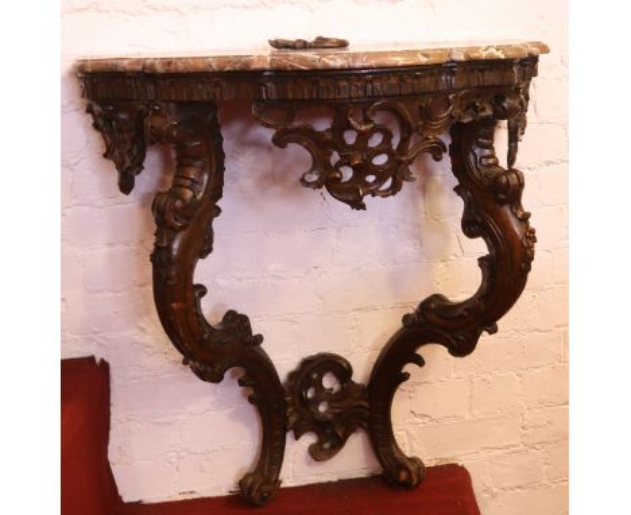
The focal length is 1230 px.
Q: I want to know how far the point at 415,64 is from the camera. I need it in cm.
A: Roughly 225.0cm from the viewpoint.
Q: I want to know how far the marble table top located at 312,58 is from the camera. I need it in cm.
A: Roughly 222.3cm from the viewpoint.
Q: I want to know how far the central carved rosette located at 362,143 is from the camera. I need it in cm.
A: Roughly 231.4cm from the viewpoint.
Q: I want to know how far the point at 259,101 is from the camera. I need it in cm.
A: Roughly 229.5cm from the viewpoint.
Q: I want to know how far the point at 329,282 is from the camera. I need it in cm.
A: Roughly 287.0cm from the viewpoint.
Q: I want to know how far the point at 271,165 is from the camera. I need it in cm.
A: Roughly 276.6cm from the viewpoint.
